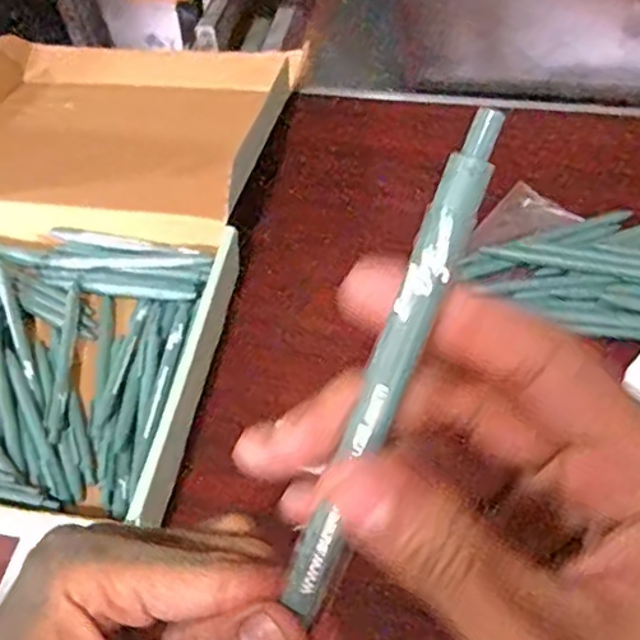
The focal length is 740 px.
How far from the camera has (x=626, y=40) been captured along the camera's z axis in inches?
65.81

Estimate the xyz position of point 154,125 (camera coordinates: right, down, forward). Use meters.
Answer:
(-0.162, -0.188, 0.717)

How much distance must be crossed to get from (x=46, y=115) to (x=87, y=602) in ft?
1.97

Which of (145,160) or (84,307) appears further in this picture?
(145,160)

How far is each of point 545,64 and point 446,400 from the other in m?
1.72

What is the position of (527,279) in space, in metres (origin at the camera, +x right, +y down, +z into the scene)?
(0.154, -0.029, 0.584)

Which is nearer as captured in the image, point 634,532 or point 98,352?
point 634,532

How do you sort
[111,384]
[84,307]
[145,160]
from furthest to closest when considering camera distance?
[145,160] → [84,307] → [111,384]

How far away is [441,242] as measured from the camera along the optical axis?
16.9 cm

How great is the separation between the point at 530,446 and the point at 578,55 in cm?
169.6

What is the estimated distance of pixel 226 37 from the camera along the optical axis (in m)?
0.94

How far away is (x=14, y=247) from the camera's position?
58.7 cm

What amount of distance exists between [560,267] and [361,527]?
1.524 ft

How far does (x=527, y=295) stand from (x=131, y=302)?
29.8cm

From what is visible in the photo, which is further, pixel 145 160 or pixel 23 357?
pixel 145 160

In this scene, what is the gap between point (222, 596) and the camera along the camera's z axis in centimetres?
19.2

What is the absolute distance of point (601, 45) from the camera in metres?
1.69

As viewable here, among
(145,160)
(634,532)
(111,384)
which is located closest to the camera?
(634,532)

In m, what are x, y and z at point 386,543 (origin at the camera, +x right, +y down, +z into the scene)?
(0.015, 0.052, 0.171)

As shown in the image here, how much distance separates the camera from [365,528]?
171 millimetres

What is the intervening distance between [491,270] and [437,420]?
1.376ft

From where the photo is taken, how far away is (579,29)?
1.70 metres

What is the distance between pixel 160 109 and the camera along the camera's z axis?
721mm
